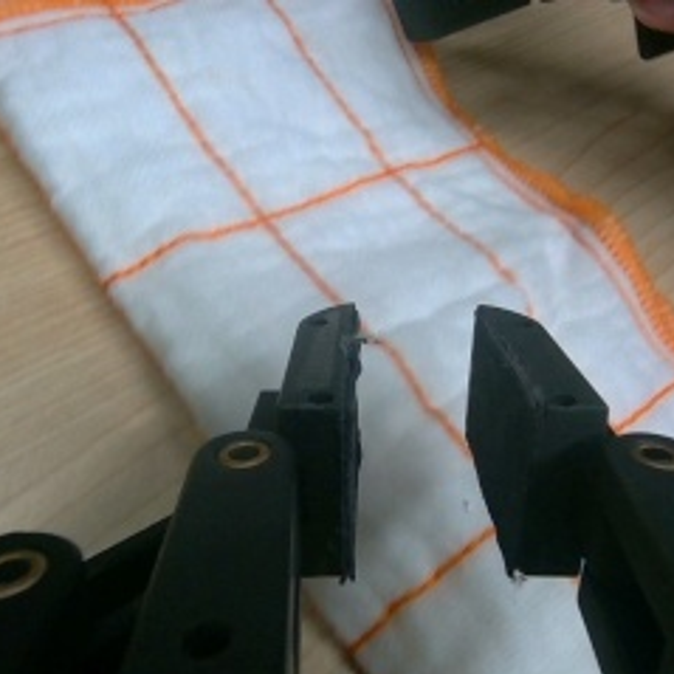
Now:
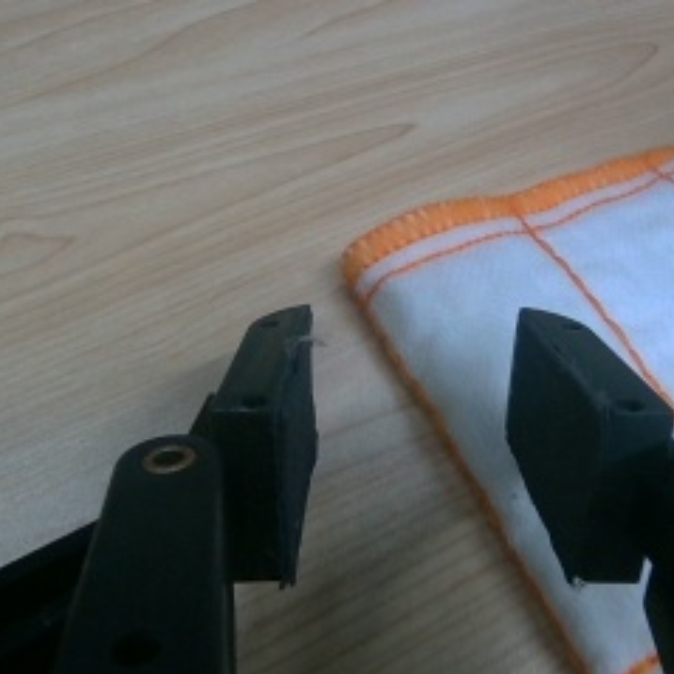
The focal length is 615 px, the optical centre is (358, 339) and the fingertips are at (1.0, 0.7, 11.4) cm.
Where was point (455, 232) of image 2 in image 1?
[43, 13]
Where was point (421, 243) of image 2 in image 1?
[11, 20]
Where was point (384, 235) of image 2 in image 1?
out of view
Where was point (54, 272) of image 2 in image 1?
out of view
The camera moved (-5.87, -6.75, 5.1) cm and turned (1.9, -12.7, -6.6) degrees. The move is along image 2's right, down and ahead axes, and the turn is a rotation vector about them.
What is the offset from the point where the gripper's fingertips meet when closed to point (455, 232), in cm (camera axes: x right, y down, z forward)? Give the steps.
Same point in image 1: (43, 13)
Lens distortion: small
Corrected for the turn = (43, 13) rotated by (-1.9, 12.7, 6.6) degrees = (237, 38)
Disparity in x = 237 − 455 = -218 px
Pixels from centre = 237 − 358 = -121 px
Depth = (focal length × move right − pixels from centre × move ahead) ÷ disparity = (615 × (-5.87) − (-121) × 5.1) ÷ (-218) = (-3610.05 − (-617.1)) ÷ (-218) = -2992.95 ÷ (-218) = 13.7 cm
Right of the camera = (x − centre x) × depth ÷ focal length = (455 − 358) × 13.7 ÷ 615 = 2.2 cm
Down from the camera = (y − centre y) × depth ÷ focal length = (232 − 339) × 13.7 ÷ 615 = -2.4 cm
Offset = (right, down, depth) − fingertips = (2.2, -2.4, 13.7) − (1.0, 0.7, 11.4) = (1.2, -3.1, 2.3) cm
Is that point where the fingertips would close? no
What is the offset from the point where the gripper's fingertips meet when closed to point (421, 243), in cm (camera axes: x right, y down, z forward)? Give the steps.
Same point in image 1: (11, 20)
Lens distortion: small
Corrected for the turn = (11, 20) rotated by (-1.9, 12.7, 6.6) degrees = (209, 44)
Disparity in x = 209 − 421 = -212 px
Pixels from centre = 209 − 358 = -149 px
Depth = (focal length × move right − pixels from centre × move ahead) ÷ disparity = (615 × (-5.87) − (-149) × 5.1) ÷ (-212) = (-3610.05 − (-759.9)) ÷ (-212) = -2850.15 ÷ (-212) = 13.4 cm
Right of the camera = (x − centre x) × depth ÷ focal length = (421 − 358) × 13.4 ÷ 615 = 1.4 cm
Down from the camera = (y − centre y) × depth ÷ focal length = (243 − 339) × 13.4 ÷ 615 = -2.1 cm
Offset = (right, down, depth) − fingertips = (1.4, -2.1, 13.4) − (1.0, 0.7, 11.4) = (0.4, -2.8, 2.0) cm
Is that point where the fingertips would close? no
